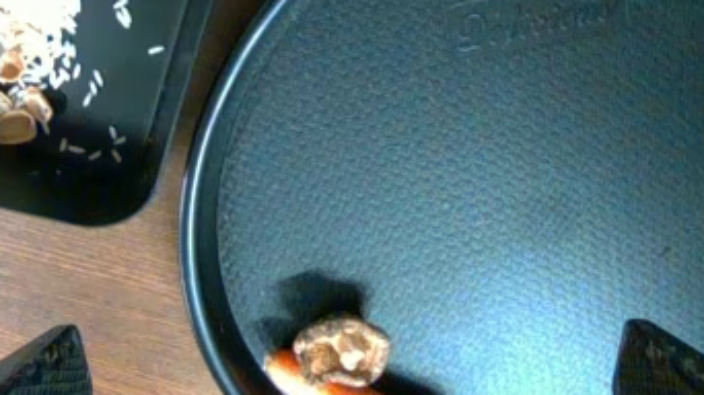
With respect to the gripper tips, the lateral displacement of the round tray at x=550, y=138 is 9.4 centimetres right.
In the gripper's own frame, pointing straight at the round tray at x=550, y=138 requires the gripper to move down.
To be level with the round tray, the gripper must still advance 21.7 centimetres.
